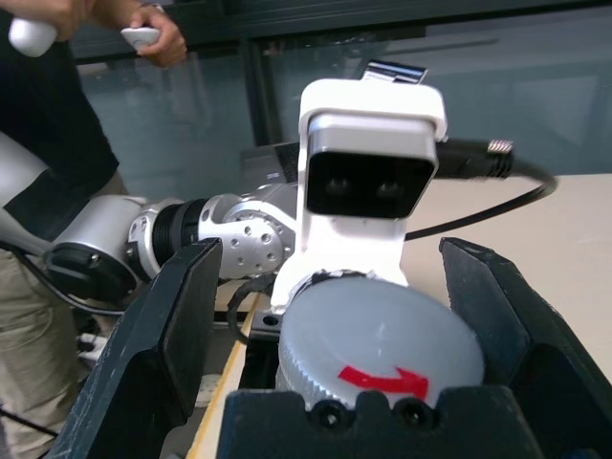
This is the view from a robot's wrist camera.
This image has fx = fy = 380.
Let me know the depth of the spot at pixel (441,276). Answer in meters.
about 0.431 meters

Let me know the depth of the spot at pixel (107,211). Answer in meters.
about 0.310 meters

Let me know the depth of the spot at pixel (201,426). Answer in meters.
about 0.288 meters

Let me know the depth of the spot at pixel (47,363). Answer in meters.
about 0.669 meters

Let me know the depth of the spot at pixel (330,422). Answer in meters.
about 0.061 meters

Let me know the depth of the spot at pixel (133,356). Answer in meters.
about 0.073 meters

